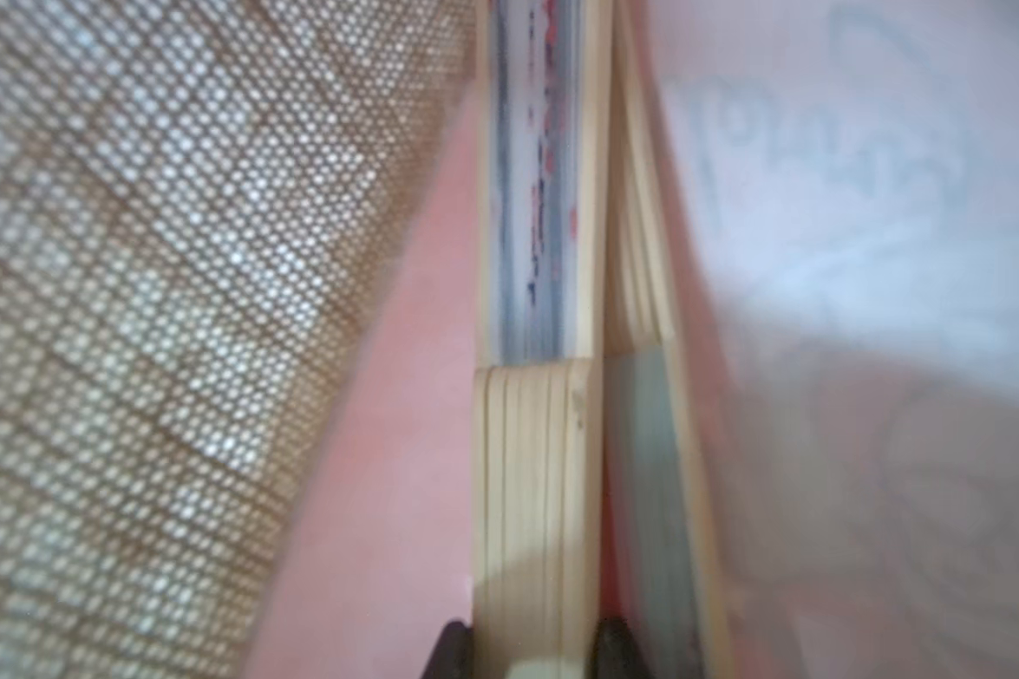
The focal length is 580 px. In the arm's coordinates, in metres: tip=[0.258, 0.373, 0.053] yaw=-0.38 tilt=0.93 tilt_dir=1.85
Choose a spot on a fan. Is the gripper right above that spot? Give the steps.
Fan: pixel (533, 489)
Spot straight below the gripper: (540, 641)
Offset right in the picture ≈ -0.002 m
Offset up in the picture ≈ 0.022 m
Picture right, in the arm's axes = (cos(yaw), sin(yaw)) = (cos(-0.38), sin(-0.38)) = (0.929, -0.371)
Picture up, in the arm's axes = (-sin(yaw), cos(yaw)) = (0.371, 0.929)
Move = offset right * picture right + offset up * picture up = -0.002 * (0.929, -0.371) + 0.022 * (0.371, 0.929) = (0.006, 0.021) m
Goal = tip + move = (0.258, 0.373) + (0.006, 0.021) = (0.264, 0.394) m
Length of the move = sqrt(0.006^2 + 0.021^2) = 0.022 m
Lined up (within 0.02 m)? 0.022 >= 0.02, so no
